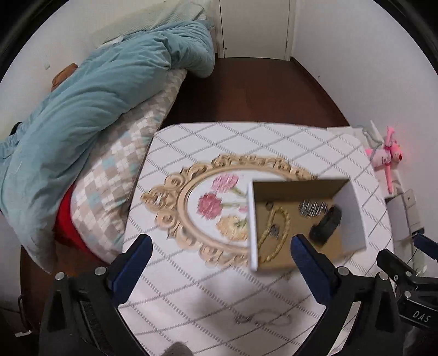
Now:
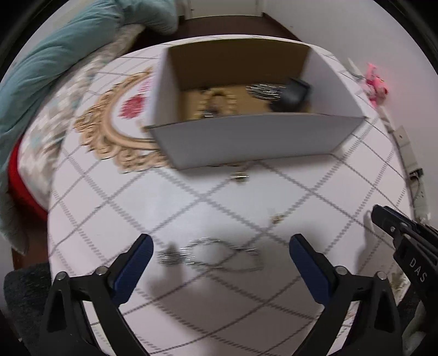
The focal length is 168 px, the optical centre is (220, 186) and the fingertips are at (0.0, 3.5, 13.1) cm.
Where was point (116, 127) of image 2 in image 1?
[194, 223]
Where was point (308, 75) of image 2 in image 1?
[341, 199]
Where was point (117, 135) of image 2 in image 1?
[197, 231]
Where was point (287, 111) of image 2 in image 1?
[322, 242]
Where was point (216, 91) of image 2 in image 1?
[277, 210]
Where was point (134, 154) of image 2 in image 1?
[215, 253]
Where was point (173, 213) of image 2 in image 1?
[246, 295]
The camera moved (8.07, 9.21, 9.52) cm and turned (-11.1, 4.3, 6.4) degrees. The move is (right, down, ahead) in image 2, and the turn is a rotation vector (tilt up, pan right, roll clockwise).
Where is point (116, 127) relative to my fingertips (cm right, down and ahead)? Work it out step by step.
In image 1: (194, 223)
Lens distortion: too large to triangulate
Depth ≈ 18.3 cm
Right of the camera ≈ -13.8 cm
Down from the camera ≈ -7.8 cm
Offset = (right, down, depth) - fingertips = (-13.8, -7.8, 18.3) - (0.0, 3.5, 13.1) = (-13.8, -11.3, 5.2) cm
Between the fingers? no
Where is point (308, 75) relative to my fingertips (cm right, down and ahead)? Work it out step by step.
In image 1: (341, 199)
Lens distortion: too large to triangulate
Depth ≈ 15.8 cm
Right of the camera ≈ 11.3 cm
Down from the camera ≈ -14.1 cm
Offset = (right, down, depth) - fingertips = (11.3, -14.1, 15.8) - (0.0, 3.5, 13.1) = (11.3, -17.6, 2.7) cm
Between the fingers? no
